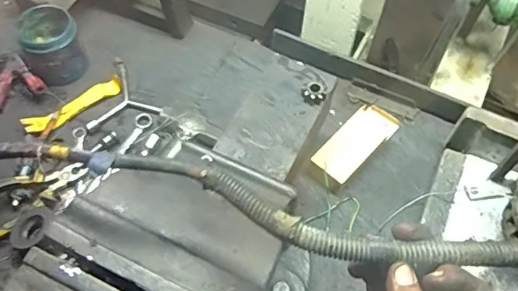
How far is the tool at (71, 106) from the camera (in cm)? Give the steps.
Edge pixels: (24, 130), (120, 86)
Physical size across the view ≈ 17.4 cm
Apparent size = √((120 − 24)² + (130 − 86)²) = 106 px
Focal length ≈ 490 px
Distance = focal length × physical size ÷ apparent size = 490 × 17.4 ÷ 106 = 80.4 cm
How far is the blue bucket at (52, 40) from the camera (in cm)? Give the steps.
Edge pixels: (52, 4), (52, 86)
Physical size across the view ≈ 13.6 cm
Apparent size = 86 − 4 = 82 px
Distance = focal length × physical size ÷ apparent size = 490 × 13.6 ÷ 82 = 81.3 cm
